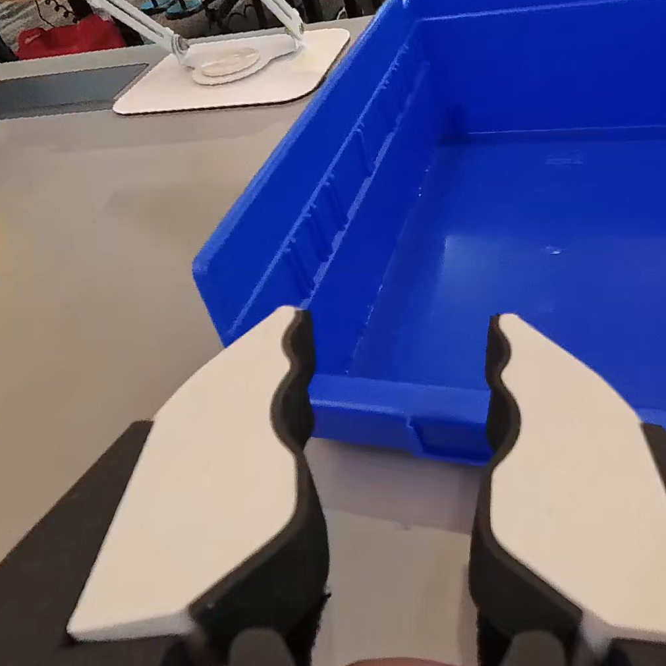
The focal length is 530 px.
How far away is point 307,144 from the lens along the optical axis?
0.233 metres

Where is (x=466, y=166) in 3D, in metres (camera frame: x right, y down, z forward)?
(0.094, -0.113, 0.362)

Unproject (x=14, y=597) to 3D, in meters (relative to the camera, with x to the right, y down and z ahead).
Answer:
(-0.037, 0.032, 0.068)

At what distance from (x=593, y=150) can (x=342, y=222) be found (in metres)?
0.196

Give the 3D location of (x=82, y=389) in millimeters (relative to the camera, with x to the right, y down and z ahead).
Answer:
(-133, 33, 311)

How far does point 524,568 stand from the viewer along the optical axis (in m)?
0.063

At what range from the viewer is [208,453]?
86 mm

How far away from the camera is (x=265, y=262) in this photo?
0.209m

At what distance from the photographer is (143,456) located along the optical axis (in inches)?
3.43

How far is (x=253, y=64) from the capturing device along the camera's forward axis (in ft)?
1.879

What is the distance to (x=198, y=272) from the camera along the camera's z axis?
18.0 cm

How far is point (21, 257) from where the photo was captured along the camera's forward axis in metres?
0.430

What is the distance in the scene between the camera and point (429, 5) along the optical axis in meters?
0.340

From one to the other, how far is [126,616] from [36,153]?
1.966 feet
